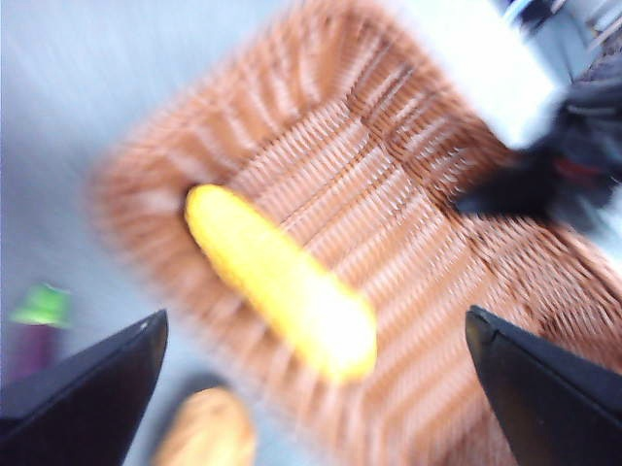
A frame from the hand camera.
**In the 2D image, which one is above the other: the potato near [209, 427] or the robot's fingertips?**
The robot's fingertips.

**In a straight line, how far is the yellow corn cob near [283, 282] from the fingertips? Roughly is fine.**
~15 cm.

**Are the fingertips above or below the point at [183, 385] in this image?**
Above.

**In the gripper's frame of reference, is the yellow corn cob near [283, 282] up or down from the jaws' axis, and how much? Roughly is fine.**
Down 6 cm.

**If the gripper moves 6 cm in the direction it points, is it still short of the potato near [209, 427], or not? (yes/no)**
Yes.

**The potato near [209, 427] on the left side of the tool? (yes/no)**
Yes.

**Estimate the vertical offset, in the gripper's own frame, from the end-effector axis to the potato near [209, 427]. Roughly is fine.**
Down 14 cm.

